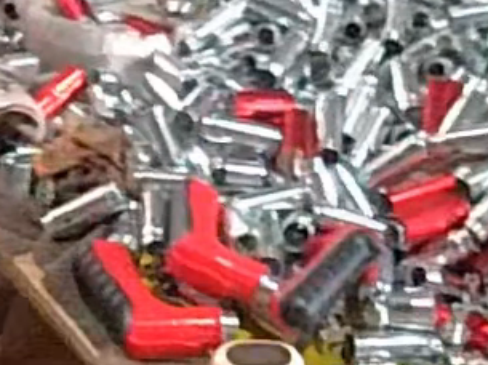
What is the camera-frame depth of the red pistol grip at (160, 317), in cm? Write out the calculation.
Edge pixels: (74, 259), (214, 350)
Real size across the line of sight ≈ 12.6 cm
Apparent size = √((214 − 74)² + (350 − 259)²) = 167 px
Focal length ≈ 930 px
Distance = focal length × real size / apparent size = 930 × 12.6 / 167 = 70.2 cm
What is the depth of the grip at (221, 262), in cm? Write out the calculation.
Edge pixels: (191, 180), (269, 292)
Real size across the line of sight ≈ 10.6 cm
Apparent size = √((269 − 191)² + (292 − 180)²) = 136 px
Distance = focal length × real size / apparent size = 930 × 10.6 / 136 = 72.5 cm
